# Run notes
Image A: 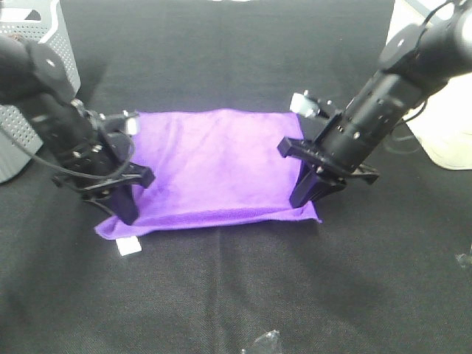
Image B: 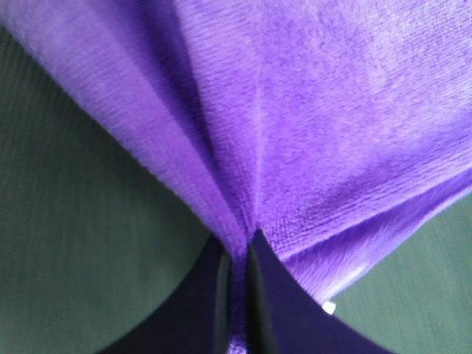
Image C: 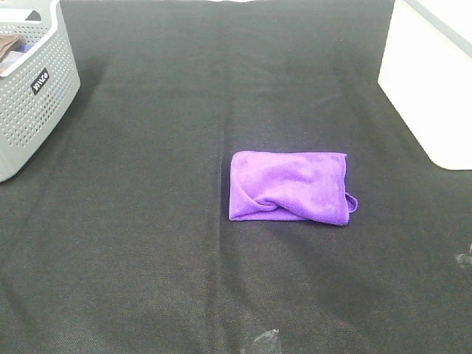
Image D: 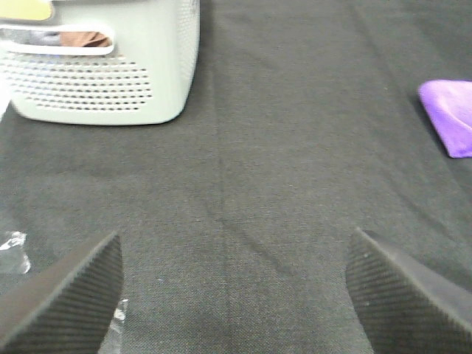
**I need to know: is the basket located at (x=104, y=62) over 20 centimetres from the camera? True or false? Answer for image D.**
true

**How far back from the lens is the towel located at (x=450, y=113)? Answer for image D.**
The camera is 52.2 centimetres from the towel located at (x=450, y=113).

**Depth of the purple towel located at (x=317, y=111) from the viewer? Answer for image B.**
Its depth is about 14.3 centimetres.

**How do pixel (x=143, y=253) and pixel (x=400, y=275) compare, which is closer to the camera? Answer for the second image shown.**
Pixel (x=143, y=253) sits closer.

